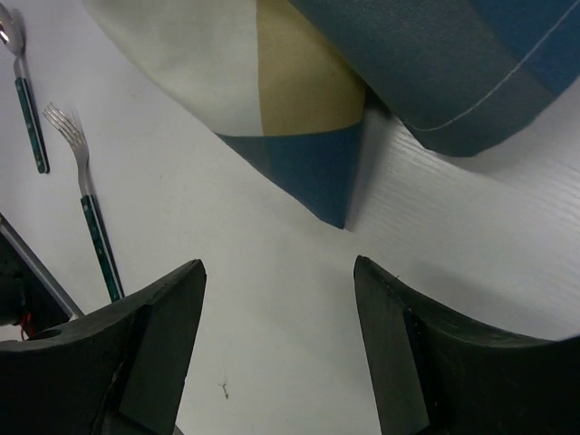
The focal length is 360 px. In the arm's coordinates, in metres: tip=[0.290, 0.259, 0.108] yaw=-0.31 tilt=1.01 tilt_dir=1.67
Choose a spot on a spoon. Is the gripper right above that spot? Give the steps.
Spoon: pixel (23, 82)
Going straight down, the gripper lands at: (350, 253)
Offset right in the image ≈ -0.381 m
Offset up in the image ≈ 0.183 m
Image right, in the arm's axes = (cos(yaw), sin(yaw)) = (cos(-0.31), sin(-0.31)) = (0.952, -0.305)
Image up, in the arm's axes = (-sin(yaw), cos(yaw)) = (0.305, 0.952)
Move = offset right × image right + offset up × image up = -0.381 × (0.952, -0.305) + 0.183 × (0.305, 0.952) = (-0.307, 0.290) m
Goal = tip + move = (0.290, 0.259) + (-0.307, 0.290) = (-0.017, 0.549) m
Distance to move = √((-0.307)² + 0.290²) = 0.422 m
Lined up (within 0.02 m)? 0.422 ≥ 0.02, so no
